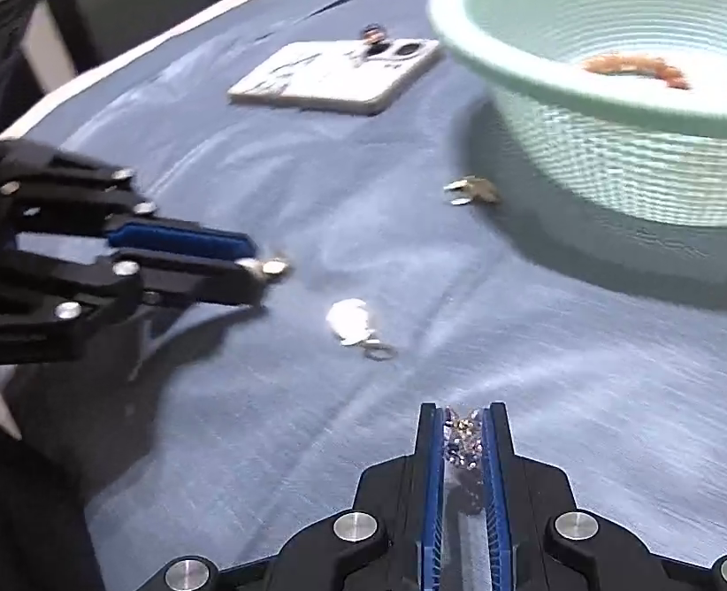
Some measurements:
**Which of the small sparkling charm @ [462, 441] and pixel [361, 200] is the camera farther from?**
I think pixel [361, 200].

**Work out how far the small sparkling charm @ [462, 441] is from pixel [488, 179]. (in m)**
Roughly 0.126 metres.

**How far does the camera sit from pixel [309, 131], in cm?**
Roughly 30.9 centimetres from the viewpoint.

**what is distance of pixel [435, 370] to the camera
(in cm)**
Its depth is about 16.8 centimetres.

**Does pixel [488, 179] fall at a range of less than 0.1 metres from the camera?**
no

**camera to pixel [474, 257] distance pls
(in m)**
Depth: 0.196 metres.

